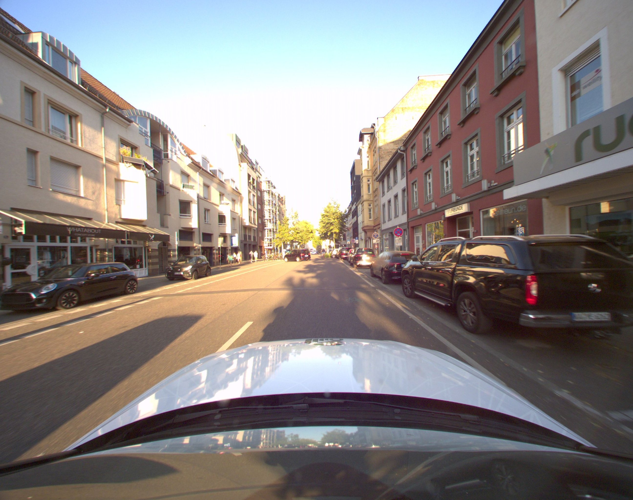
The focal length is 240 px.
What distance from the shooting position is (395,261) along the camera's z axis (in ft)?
32.8

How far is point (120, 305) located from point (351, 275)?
10.2 metres

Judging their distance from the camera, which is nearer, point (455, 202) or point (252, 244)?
point (455, 202)

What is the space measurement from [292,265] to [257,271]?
5188mm

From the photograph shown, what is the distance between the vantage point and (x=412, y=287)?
7220mm

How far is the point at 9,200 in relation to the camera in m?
9.87

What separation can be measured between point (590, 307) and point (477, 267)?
1402 millimetres

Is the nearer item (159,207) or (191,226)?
(159,207)

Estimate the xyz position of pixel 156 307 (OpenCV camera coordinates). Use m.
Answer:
(-4.87, 1.73, 7.01)

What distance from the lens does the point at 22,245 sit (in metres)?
10.4

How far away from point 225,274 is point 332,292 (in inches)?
489

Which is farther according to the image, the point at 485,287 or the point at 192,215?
the point at 192,215

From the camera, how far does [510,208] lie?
9096 millimetres

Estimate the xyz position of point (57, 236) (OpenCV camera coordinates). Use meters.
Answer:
(-13.14, -0.58, 11.80)

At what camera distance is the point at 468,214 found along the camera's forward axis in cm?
1219

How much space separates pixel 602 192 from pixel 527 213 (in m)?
2.48

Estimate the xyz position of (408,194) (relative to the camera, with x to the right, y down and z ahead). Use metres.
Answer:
(7.13, -4.33, 19.16)

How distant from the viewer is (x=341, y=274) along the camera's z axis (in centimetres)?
1412

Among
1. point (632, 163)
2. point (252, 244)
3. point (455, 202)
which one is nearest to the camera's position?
point (632, 163)

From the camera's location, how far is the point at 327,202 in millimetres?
43618

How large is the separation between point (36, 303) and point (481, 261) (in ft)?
39.6

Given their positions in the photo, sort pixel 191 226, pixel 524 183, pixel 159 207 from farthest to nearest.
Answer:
pixel 191 226 > pixel 159 207 > pixel 524 183

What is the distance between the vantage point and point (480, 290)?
4031mm
